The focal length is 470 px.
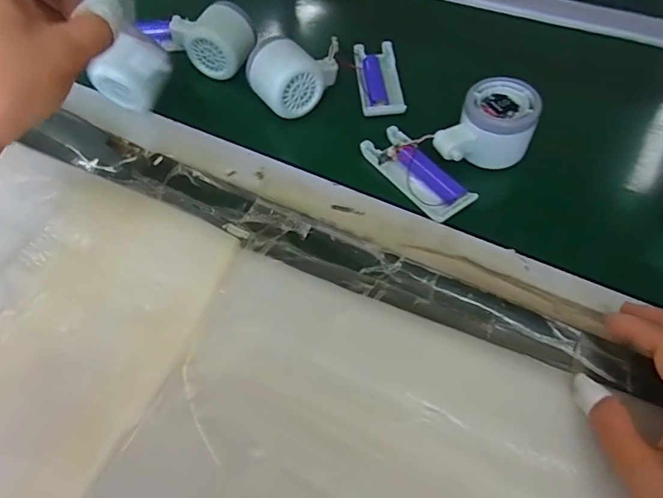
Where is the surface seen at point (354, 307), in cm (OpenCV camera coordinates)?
(1.6, 4.1, 33.3)

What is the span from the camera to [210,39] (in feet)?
1.502

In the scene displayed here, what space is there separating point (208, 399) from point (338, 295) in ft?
0.364

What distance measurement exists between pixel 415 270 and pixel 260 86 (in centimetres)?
22.1

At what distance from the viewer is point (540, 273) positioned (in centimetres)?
34.2

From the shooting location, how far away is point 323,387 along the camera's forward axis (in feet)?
1.005

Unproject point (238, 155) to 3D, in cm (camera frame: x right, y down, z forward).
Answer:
(-8.5, -8.5, 42.9)

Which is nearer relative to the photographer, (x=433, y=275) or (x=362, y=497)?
(x=362, y=497)

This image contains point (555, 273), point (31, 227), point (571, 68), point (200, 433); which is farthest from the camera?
point (571, 68)

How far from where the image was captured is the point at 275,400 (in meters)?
0.303

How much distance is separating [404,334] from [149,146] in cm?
30.3

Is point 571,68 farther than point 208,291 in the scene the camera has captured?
Yes

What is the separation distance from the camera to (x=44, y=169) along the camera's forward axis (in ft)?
1.375

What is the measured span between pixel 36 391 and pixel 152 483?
9.8 cm

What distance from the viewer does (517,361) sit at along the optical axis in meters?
0.302

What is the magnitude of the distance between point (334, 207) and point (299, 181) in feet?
0.136

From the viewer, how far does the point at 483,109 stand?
37.9cm

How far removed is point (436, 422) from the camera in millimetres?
290

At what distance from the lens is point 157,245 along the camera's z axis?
0.367 m

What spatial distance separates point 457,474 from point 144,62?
406mm

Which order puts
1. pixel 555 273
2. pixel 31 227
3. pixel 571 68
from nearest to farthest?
pixel 555 273 → pixel 31 227 → pixel 571 68

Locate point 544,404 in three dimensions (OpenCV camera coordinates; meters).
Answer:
(0.128, 0.093, 0.283)
